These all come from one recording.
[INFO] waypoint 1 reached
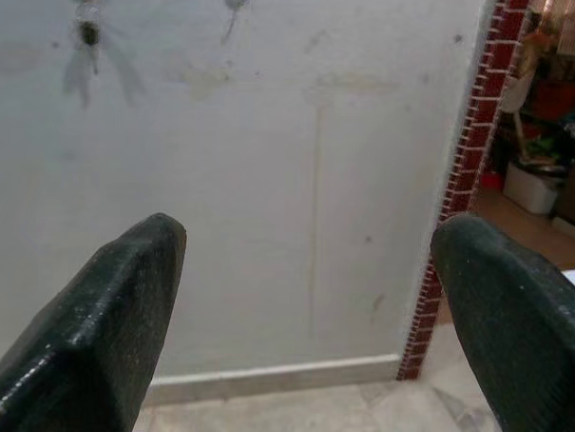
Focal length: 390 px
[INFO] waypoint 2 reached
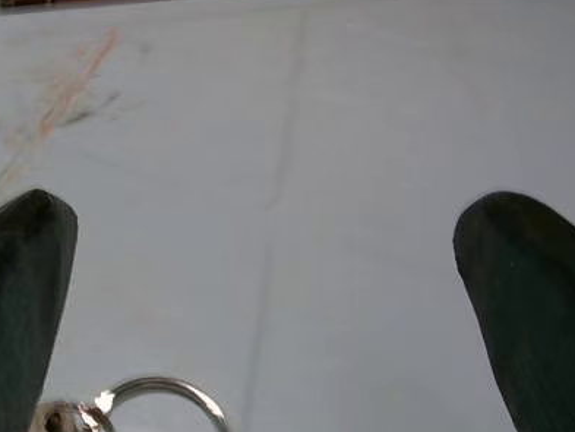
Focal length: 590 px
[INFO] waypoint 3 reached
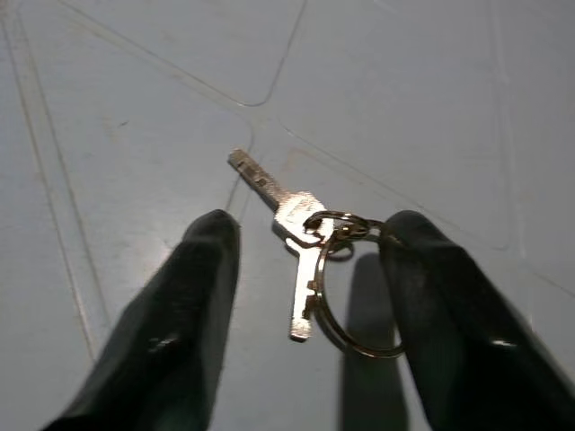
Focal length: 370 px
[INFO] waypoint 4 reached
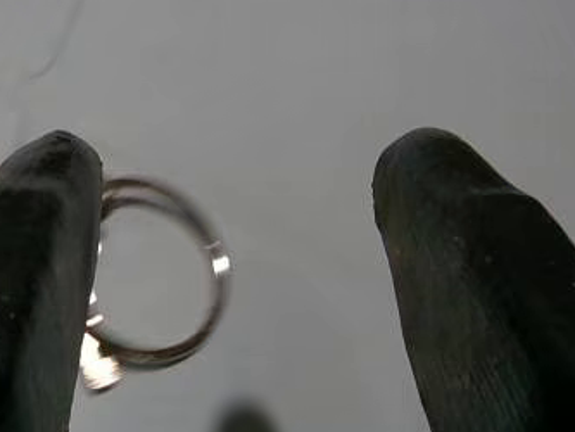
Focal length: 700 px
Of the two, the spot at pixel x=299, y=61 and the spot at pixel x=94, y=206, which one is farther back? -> The spot at pixel x=299, y=61.
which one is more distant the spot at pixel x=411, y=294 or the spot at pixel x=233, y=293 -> The spot at pixel x=233, y=293.
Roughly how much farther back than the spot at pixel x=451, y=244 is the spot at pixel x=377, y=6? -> ~6.7 inches.
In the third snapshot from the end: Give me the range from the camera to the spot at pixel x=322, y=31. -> ~15.5 inches.
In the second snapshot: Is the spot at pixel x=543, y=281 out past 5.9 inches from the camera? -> No.
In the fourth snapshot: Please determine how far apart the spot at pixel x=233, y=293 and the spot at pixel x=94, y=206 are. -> ~2.6 inches.
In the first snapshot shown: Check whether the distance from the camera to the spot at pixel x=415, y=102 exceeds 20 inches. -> Yes.
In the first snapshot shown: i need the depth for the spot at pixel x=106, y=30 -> ~23.7 inches.
